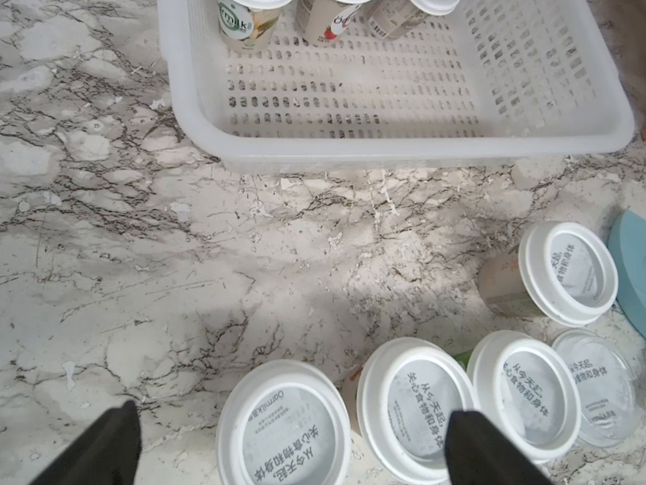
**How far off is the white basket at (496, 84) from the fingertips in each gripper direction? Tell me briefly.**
Should be 19.9 centimetres right, 1.1 centimetres up and 32.8 centimetres forward.

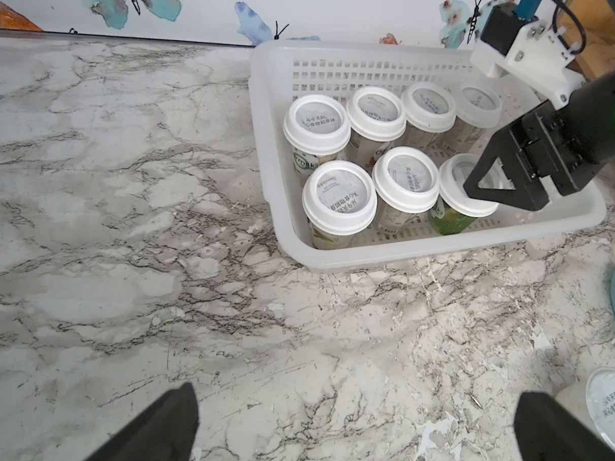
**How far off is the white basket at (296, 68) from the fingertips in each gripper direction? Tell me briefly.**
Should be 6.6 centimetres left, 4.9 centimetres up and 36.3 centimetres forward.

